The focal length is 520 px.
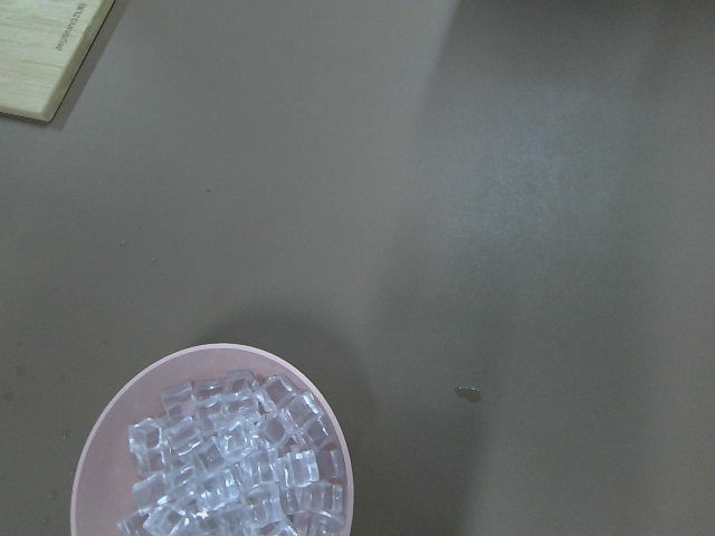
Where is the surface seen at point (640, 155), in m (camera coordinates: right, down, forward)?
(0.254, -0.100, 0.466)

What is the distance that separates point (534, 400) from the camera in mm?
417

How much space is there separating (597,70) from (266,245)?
362 millimetres

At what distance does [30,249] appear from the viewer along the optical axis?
550mm

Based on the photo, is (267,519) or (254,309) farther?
(254,309)

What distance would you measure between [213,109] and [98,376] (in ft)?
0.982

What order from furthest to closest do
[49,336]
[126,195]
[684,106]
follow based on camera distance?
[126,195]
[49,336]
[684,106]

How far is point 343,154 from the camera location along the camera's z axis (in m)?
0.519

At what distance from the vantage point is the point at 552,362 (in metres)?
0.424

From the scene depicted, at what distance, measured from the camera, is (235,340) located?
1.567 feet

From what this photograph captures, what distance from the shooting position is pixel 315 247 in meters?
0.493

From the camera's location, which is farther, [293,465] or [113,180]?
[113,180]

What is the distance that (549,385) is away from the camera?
418 mm

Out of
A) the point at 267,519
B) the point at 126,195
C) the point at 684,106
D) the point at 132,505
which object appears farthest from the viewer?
the point at 126,195

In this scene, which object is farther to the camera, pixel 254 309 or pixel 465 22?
pixel 465 22

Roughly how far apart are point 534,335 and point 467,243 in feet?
0.324

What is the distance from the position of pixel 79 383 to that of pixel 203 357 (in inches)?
7.13

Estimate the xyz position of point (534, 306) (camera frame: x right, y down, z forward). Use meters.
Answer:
(0.150, 0.034, 0.440)

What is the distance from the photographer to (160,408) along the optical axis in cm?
41.1

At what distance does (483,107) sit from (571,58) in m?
0.100

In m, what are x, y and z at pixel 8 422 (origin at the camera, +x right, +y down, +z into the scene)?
(-0.334, 0.149, 0.490)

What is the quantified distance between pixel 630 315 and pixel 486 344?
4.68 inches

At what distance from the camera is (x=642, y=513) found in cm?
38.0
